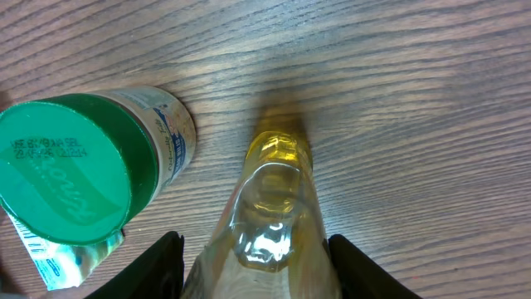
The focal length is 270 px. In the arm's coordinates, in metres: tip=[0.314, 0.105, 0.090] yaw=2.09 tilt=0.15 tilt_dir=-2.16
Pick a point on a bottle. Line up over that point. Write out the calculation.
Bottle: at (264, 258)
Spot straight below the gripper: (273, 157)
Error right in the picture ~ 0.002 m
Error up in the picture ~ 0.010 m (as if seen from straight overhead; perspective puts the point's pixel below the landing spot)
Picture right, in the arm's axes = (cos(yaw), sin(yaw)) = (cos(2.09), sin(2.09)) = (-0.496, 0.868)
Picture up, in the arm's axes = (-sin(yaw), cos(yaw)) = (-0.868, -0.496)
Move = error right * picture right + error up * picture up = 0.002 * (-0.496, 0.868) + 0.010 * (-0.868, -0.496) = (-0.010, -0.003) m
Goal = tip + move = (0.314, 0.105) + (-0.010, -0.003) = (0.304, 0.102) m
Length of the move = sqrt((-0.010)**2 + (-0.003)**2) = 0.010 m
Lined up already (within 0.02 m)? 0.010 < 0.02, so yes
